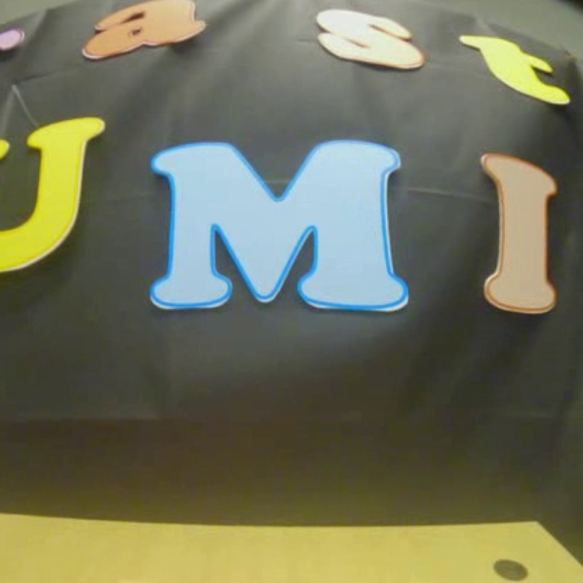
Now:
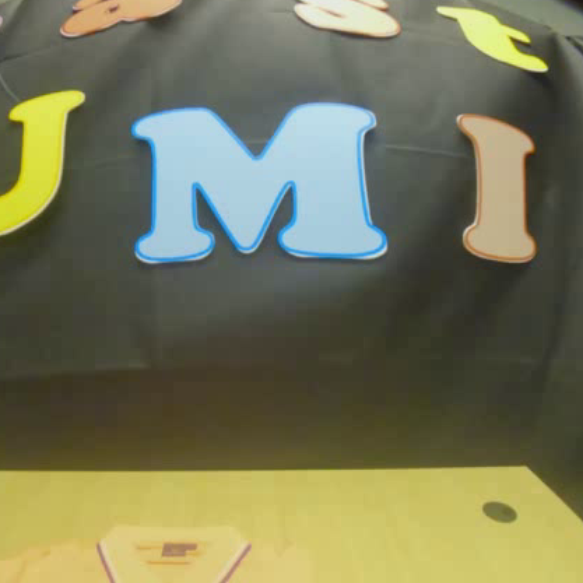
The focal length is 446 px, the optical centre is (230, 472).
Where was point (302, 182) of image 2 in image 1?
[324, 227]
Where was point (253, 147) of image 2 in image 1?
[275, 187]
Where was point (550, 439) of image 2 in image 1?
[561, 494]
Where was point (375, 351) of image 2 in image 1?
[391, 406]
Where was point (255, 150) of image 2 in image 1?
[276, 190]
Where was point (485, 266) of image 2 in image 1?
[505, 317]
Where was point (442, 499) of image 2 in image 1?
[453, 558]
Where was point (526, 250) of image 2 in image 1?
[546, 300]
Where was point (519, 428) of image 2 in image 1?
[532, 486]
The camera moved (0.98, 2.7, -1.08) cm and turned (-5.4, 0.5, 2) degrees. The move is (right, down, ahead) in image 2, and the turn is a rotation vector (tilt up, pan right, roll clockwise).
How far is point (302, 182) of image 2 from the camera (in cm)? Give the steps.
In image 1: (324, 227)
Lens distortion: too large to triangulate
Estimated depth: about 48.3 cm
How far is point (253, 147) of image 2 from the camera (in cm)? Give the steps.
In image 1: (275, 187)
Lens distortion: too large to triangulate
Estimated depth: about 46.0 cm
